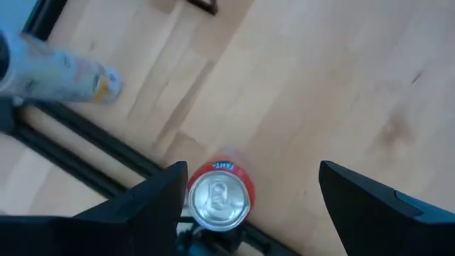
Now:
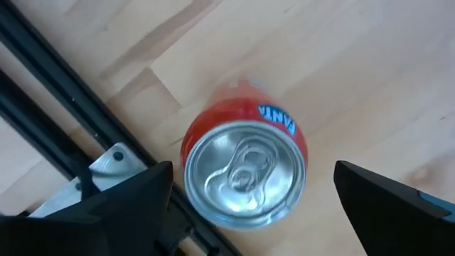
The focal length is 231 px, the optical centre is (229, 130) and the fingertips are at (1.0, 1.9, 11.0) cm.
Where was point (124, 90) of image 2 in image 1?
[168, 150]
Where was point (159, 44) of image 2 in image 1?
[181, 114]
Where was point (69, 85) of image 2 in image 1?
[135, 157]
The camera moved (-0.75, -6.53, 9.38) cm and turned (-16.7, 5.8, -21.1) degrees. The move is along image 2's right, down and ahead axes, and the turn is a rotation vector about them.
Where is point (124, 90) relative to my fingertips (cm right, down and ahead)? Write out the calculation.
Match in image 1: (168, 150)
Lens distortion: small
Corrected for the turn = (168, 150) rotated by (16.7, -5.8, 21.1) degrees = (150, 53)
Disparity in y = 53 − 90 = -37 px
Pixels from centre = 53 − 130 = -77 px
Depth = (focal length × move down − pixels from centre × move ahead) ÷ disparity = (231 × (-6.53) − (-77) × 9.38) ÷ (-37) = (-1508.43 − (-722.26)) ÷ (-37) = -786.17 ÷ (-37) = 21.2 cm
Right of the camera = (x − centre x) × depth ÷ focal length = (124 − 229) × 21.2 ÷ 231 = -9.6 cm
Down from the camera = (y − centre y) × depth ÷ focal length = (90 − 130) × 21.2 ÷ 231 = -3.7 cm
From the fingertips = (right, down, depth) − fingertips = (-9.6, -3.7, 21.2) − (1.0, 1.9, 11.0) = (-10.6, -5.6, 10.2) cm
Is that point where the fingertips would close? no
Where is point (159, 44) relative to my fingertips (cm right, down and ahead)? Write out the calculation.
Match in image 1: (181, 114)
Lens distortion: small
Corrected for the turn = (181, 114) rotated by (16.7, -5.8, 21.1) degrees = (175, 20)
Disparity in y = 20 − 44 = -24 px
Pixels from centre = 20 − 130 = -110 px
Depth = (focal length × move down − pixels from centre × move ahead) ÷ disparity = (231 × (-6.53) − (-110) × 9.38) ÷ (-24) = (-1508.43 − (-1031.8)) ÷ (-24) = -476.63 ÷ (-24) = 19.9 cm
Right of the camera = (x − centre x) × depth ÷ focal length = (159 − 229) × 19.9 ÷ 231 = -6.0 cm
Down from the camera = (y − centre y) × depth ÷ focal length = (44 − 130) × 19.9 ÷ 231 = -7.4 cm
From the fingertips = (right, down, depth) − fingertips = (-6.0, -7.4, 19.9) − (1.0, 1.9, 11.0) = (-7.0, -9.3, 8.9) cm
Is that point where the fingertips would close? no
